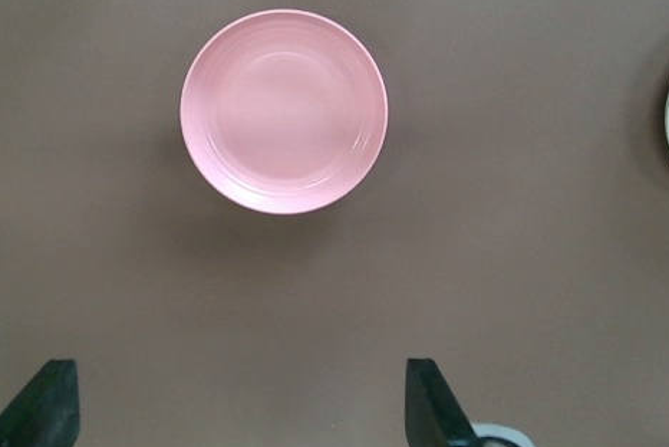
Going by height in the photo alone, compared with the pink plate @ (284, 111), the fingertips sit lower.
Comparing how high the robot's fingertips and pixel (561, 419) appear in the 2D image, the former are higher.
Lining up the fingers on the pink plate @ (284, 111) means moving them 1.6 cm to the right and 7.7 cm up.
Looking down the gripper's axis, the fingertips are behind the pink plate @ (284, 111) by 40.0 cm.
